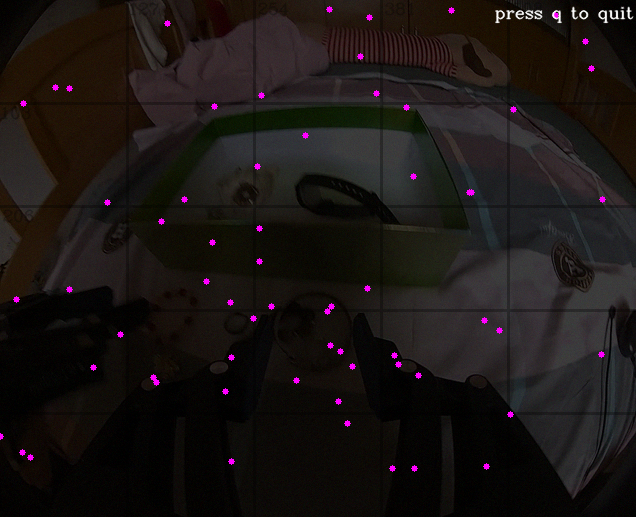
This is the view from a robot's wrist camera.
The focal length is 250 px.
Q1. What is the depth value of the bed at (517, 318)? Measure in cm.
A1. 15.8 cm

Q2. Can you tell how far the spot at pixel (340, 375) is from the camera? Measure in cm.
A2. 16.1 cm

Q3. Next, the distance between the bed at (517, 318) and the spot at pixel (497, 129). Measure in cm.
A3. 42.3 cm

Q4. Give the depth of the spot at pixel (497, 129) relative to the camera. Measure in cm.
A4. 34.6 cm

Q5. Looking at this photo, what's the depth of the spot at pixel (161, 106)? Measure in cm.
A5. 39.3 cm

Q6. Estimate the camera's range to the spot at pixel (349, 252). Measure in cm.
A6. 16.4 cm

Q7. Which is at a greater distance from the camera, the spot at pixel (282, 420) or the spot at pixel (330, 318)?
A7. The spot at pixel (330, 318)

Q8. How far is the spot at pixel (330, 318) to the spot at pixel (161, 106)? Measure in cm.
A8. 56.7 cm

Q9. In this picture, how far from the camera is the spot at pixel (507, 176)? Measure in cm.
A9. 26.3 cm

